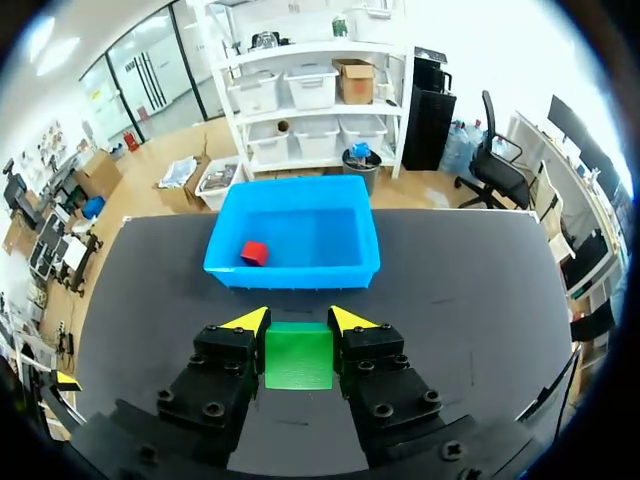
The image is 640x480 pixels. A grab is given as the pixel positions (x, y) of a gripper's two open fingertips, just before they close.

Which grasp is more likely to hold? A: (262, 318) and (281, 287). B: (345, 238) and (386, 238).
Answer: B

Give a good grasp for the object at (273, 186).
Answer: [[280, 296], [284, 266]]

